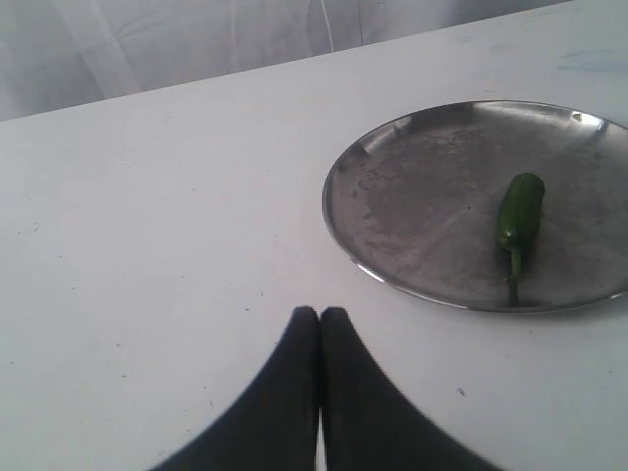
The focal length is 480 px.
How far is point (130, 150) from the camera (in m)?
0.551
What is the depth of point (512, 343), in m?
0.273
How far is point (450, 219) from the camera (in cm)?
36.1
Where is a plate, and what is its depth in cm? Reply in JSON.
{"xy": [412, 215], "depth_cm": 37.1}
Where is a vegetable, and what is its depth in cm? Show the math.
Position in the image: (519, 215)
Edges: (497, 236), (534, 241)
Size in pixels = √((534 − 497)² + (241 − 236)²) = 37 px
Real size ≈ 2.3 cm
Distance from the camera = focal length × real size / size in pixels = 480 × 2.3 / 37 = 29.8 cm
